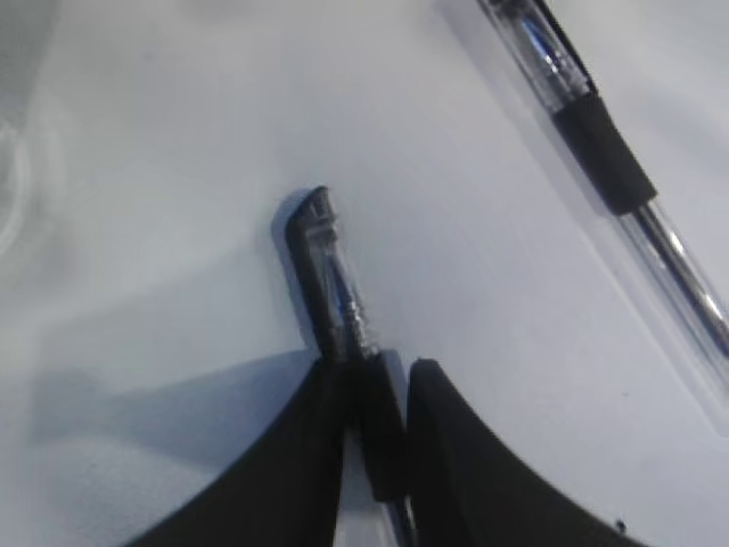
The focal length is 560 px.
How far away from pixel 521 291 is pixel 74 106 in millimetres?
111

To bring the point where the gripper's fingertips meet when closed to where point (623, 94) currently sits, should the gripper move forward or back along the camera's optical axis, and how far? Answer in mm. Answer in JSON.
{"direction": "forward", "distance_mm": 23}

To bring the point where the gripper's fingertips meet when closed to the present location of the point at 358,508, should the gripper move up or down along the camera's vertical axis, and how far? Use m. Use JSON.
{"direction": "down", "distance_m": 0.024}

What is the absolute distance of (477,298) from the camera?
0.13 m

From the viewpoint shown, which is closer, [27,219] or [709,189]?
[27,219]

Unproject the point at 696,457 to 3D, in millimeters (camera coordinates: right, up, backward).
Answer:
(79, -49, -136)

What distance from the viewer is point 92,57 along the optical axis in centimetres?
12.8

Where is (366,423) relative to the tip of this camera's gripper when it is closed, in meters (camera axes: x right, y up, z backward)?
(-0.002, -0.005, -0.002)

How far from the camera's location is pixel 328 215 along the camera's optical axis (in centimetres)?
12.9

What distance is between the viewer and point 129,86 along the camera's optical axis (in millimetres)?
128

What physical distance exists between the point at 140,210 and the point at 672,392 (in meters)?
0.13

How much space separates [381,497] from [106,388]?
0.06 meters

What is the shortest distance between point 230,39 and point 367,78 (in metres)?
0.03

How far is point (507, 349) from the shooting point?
0.13 metres

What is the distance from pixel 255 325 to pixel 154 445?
0.03m

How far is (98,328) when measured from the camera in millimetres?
122

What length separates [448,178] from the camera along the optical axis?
0.14 metres

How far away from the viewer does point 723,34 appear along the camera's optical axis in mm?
150

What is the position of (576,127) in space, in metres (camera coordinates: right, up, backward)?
(0.051, 0.031, -0.135)

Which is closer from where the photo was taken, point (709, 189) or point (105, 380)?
point (105, 380)

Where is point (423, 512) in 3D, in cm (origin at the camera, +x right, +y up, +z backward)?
(1.0, -4.5, -9.9)

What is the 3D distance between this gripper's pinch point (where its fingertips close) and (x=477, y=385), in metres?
0.03

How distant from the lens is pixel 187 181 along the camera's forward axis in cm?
12.7

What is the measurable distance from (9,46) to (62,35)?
0.037 ft
